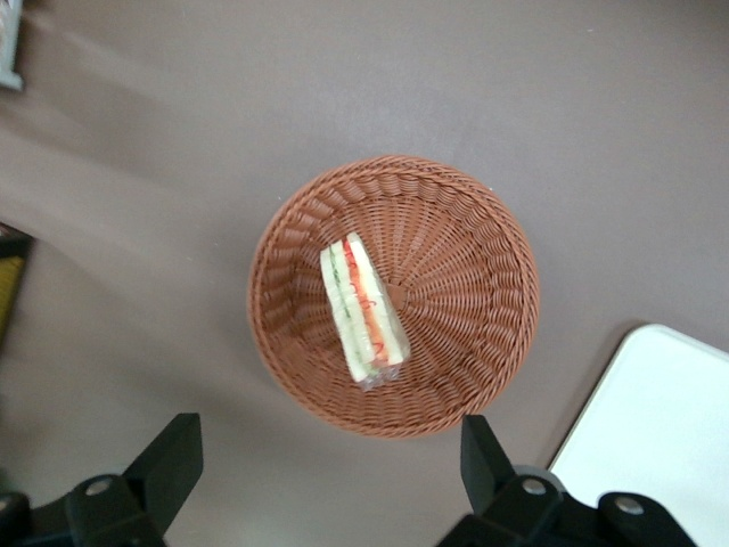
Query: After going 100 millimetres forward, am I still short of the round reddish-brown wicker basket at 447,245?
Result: yes
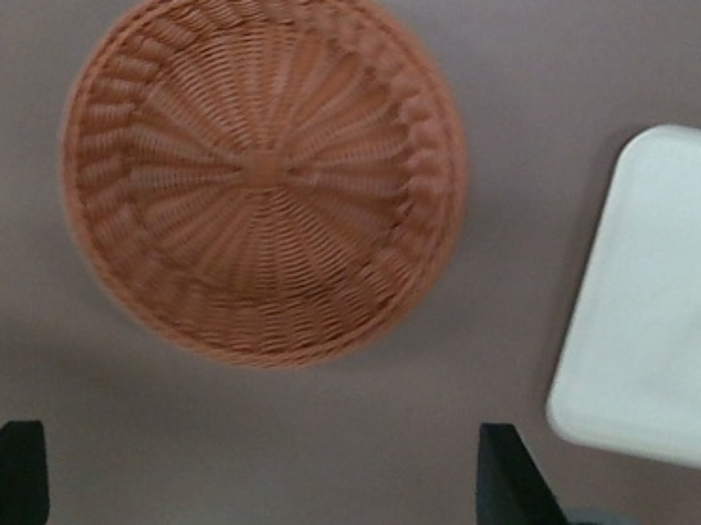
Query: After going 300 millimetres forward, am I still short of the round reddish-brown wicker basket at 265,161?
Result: yes
